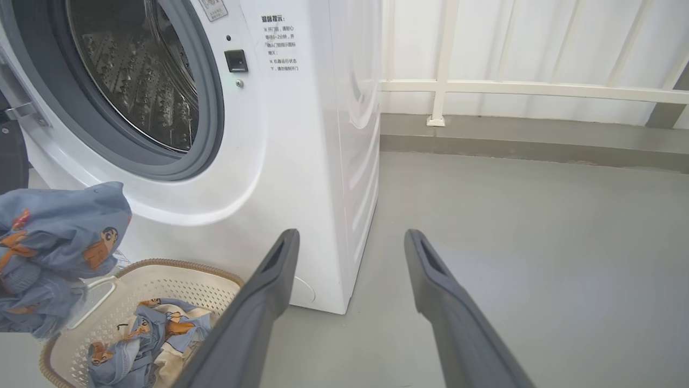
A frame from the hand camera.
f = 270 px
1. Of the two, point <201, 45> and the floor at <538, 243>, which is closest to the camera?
Point <201, 45>.
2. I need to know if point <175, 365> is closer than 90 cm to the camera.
Yes.
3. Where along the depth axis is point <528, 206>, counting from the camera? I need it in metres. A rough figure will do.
Approx. 0.76 m.
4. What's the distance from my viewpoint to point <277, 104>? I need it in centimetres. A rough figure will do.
Approx. 27 cm.
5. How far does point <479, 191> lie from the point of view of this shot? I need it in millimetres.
Approx. 833 mm.
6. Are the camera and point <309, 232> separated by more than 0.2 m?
Yes.
